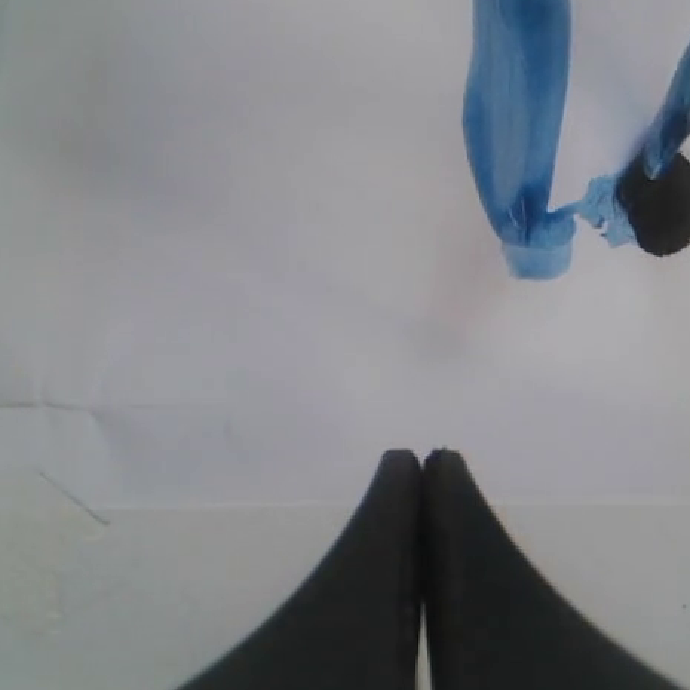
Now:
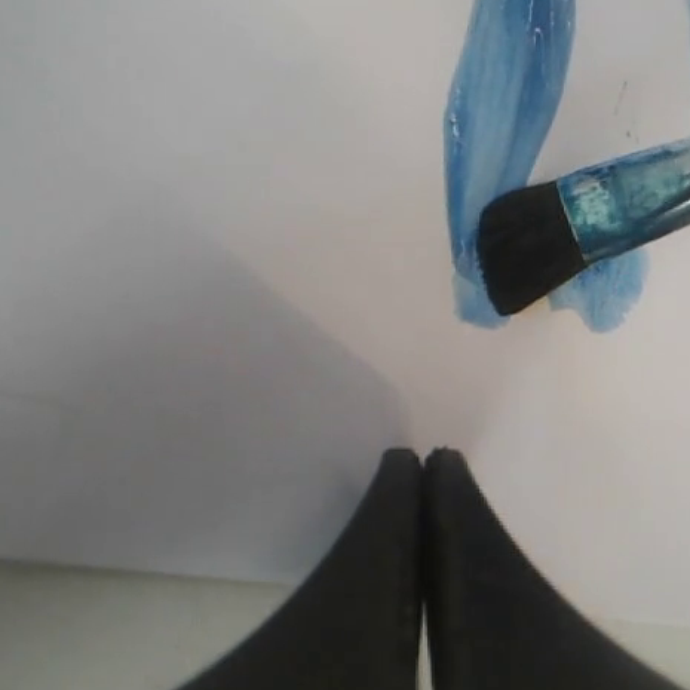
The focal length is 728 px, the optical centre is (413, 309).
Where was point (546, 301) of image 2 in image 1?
[603, 241]
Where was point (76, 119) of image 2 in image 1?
[183, 222]
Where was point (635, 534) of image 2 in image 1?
out of view
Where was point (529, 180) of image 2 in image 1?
[557, 144]
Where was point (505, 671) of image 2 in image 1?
on the gripper
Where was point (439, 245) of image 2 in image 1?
[483, 225]
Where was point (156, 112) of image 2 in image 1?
[233, 199]
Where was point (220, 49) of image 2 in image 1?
[266, 139]
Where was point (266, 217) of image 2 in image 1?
[331, 247]
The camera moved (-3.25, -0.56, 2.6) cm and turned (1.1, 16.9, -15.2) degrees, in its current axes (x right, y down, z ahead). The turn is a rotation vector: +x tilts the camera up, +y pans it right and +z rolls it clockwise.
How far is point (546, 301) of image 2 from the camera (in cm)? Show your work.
Match in image 1: (603, 241)
Lens distortion: small
Without the rotation = (603, 241) rotated by (-1.1, -16.9, 15.2) degrees = (395, 280)
Disparity in x = 395 - 546 = -151 px
Pixels from centre = 395 - 413 = -18 px
Depth = (focal length * move right - pixels from centre * move ahead) / disparity = (728 * (-3.25) - (-18) * 2.6) / (-151) = (-2366 - (-46.8)) / (-151) = -2319.2 / (-151) = 15.4 cm
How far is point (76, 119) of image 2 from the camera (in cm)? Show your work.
Match in image 1: (183, 222)
Lens distortion: small
Without the rotation = (183, 222) rotated by (-1.1, -16.9, 15.2) degrees = (-46, 128)
Disparity in x = -46 - 76 = -122 px
Pixels from centre = -46 - 413 = -459 px
Depth = (focal length * move right - pixels from centre * move ahead) / disparity = (728 * (-3.25) - (-459) * 2.6) / (-122) = (-2366 - (-1193.4)) / (-122) = -1172.6 / (-122) = 9.6 cm
